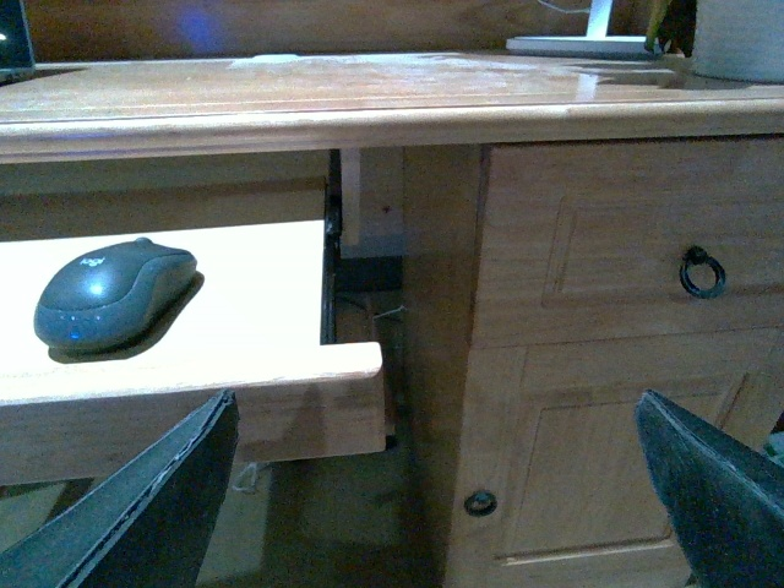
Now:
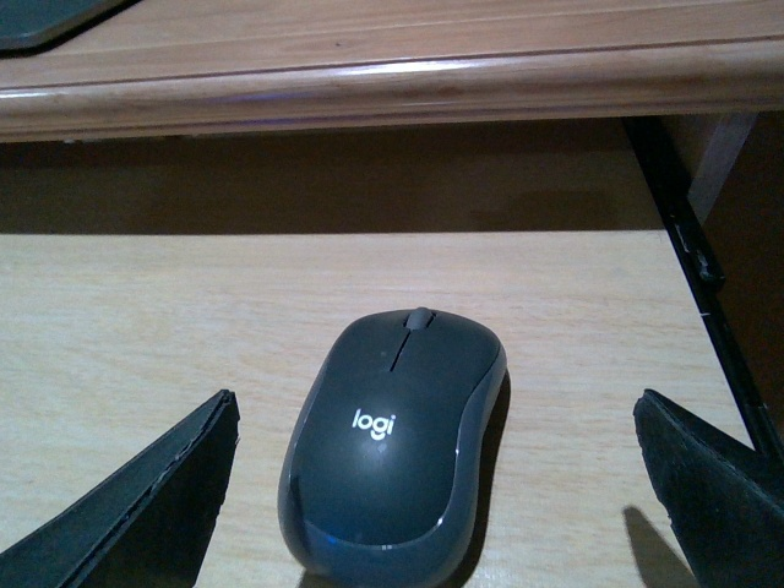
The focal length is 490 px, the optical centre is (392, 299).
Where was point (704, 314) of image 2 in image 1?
[321, 248]
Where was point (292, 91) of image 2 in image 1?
[73, 132]
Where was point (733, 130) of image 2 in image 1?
[346, 162]
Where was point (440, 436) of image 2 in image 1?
[124, 269]
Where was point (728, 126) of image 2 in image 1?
[343, 160]
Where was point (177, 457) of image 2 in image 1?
on the gripper
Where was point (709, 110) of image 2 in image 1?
[323, 148]
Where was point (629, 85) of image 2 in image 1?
[275, 132]
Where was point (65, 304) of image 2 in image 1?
out of view
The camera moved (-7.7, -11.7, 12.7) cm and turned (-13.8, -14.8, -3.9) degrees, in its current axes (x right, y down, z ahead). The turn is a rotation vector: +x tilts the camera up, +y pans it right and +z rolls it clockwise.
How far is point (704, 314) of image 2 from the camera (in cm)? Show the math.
Match in image 1: (321, 248)
Lens distortion: small
With the camera's turn undone = (321, 248) rotated by (13.8, 14.8, 3.9) degrees = (457, 122)
Shift in x = 457 - 704 = -247 px
Pixels from centre = 457 - 392 = 65 px
Depth = (focal length * move right - pixels from centre * move ahead) / shift = (490 * (-7.7) - 65 * 12.7) / (-247) = (-3773 - 825.5) / (-247) = -4598.5 / (-247) = 18.6 cm
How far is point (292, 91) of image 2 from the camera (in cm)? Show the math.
Match in image 1: (73, 132)
Lens distortion: small
With the camera's turn undone = (73, 132) rotated by (13.8, 14.8, 3.9) degrees = (221, -1)
Shift in y = -1 - 91 = -92 px
Pixels from centre = -1 - 299 = -300 px
Depth = (focal length * move down - pixels from centre * move ahead) / shift = (490 * (-11.7) - (-300) * 12.7) / (-92) = (-5733 - (-3810)) / (-92) = -1923 / (-92) = 20.9 cm
